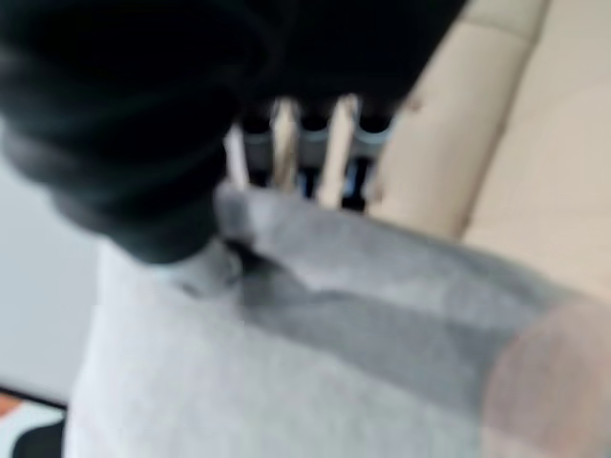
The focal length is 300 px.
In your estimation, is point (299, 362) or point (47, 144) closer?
point (47, 144)

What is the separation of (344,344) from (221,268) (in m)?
0.043

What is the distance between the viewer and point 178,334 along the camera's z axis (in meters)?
0.096

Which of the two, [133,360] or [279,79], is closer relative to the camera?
[279,79]

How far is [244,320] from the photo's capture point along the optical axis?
0.315 feet

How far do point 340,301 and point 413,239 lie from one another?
3.2 centimetres

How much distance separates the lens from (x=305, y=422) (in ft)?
0.280

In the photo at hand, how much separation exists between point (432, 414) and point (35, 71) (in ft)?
0.377

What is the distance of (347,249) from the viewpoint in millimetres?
99

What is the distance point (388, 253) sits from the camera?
99 millimetres

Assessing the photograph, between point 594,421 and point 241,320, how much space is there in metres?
0.123

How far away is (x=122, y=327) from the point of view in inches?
3.94

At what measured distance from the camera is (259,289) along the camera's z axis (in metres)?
0.098

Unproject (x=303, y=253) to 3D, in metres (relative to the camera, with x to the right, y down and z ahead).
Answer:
(0.004, 0.003, 0.099)

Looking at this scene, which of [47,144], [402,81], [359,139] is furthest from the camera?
[359,139]

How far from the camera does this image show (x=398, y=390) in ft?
0.285

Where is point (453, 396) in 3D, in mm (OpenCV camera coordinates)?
(47, 44, 87)

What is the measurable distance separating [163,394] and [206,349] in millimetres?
18

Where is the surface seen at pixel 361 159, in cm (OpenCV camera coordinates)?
(2.5, -3.0, 10.8)

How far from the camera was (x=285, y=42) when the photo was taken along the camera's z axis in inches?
2.38

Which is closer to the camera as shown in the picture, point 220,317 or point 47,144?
point 47,144

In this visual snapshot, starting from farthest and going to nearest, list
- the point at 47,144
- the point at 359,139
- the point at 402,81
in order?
the point at 359,139, the point at 402,81, the point at 47,144
